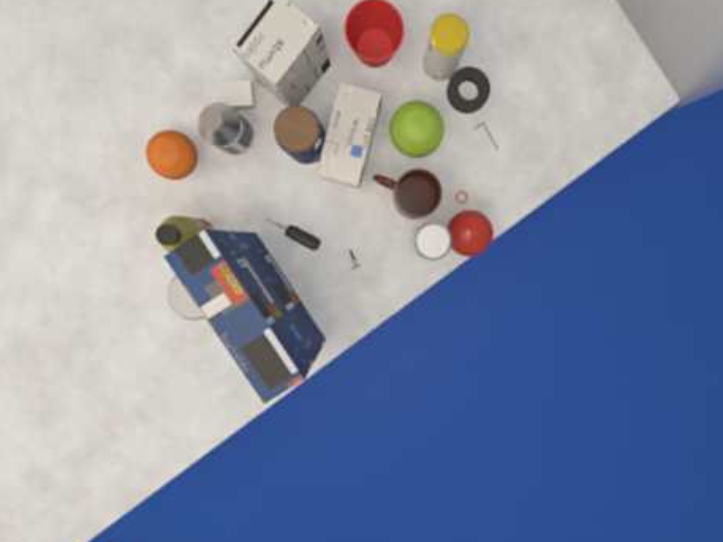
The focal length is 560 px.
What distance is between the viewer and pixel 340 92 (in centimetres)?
83.6

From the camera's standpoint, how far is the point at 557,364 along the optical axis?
5.675ft

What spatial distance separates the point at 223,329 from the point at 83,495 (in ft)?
1.725

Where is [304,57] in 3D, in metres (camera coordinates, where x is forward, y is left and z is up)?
(0.773, 0.074, 0.282)

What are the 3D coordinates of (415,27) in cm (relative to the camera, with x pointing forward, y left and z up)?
(89.4, -8.5, 37.6)

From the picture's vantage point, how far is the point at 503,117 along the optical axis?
896mm

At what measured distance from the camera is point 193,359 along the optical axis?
0.935 meters

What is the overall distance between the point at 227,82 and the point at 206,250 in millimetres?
344

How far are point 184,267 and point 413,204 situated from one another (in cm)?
39.1

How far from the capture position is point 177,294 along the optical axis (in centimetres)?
81.8

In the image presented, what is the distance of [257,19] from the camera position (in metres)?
0.746

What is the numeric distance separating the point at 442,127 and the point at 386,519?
1384 mm

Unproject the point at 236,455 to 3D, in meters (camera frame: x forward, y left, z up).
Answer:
(1.782, 0.396, -0.589)

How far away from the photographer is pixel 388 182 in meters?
0.831

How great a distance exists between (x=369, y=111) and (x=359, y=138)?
1.60 inches

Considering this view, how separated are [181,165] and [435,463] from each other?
129.1 cm

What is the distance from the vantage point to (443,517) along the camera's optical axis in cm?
177.0

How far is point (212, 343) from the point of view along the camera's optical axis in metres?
0.932
